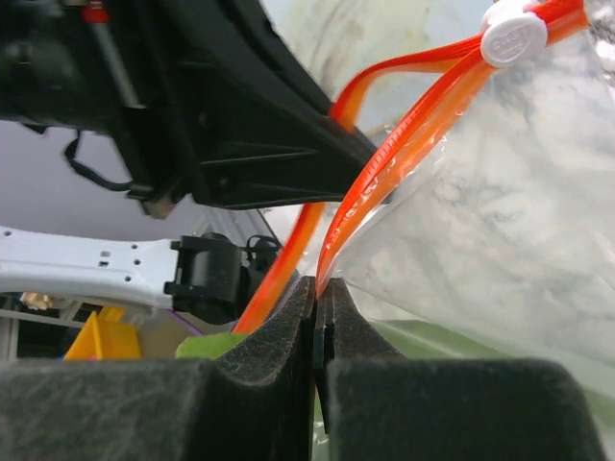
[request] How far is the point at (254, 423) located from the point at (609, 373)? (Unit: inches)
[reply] ~12 inches
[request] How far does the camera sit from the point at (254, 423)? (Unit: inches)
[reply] I'd say 2 inches.
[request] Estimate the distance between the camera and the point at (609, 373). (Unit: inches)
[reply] Estimated at 10 inches.
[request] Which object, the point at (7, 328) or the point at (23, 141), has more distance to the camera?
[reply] The point at (7, 328) is further away.
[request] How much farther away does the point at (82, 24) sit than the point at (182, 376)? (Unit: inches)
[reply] My estimate is 4 inches.
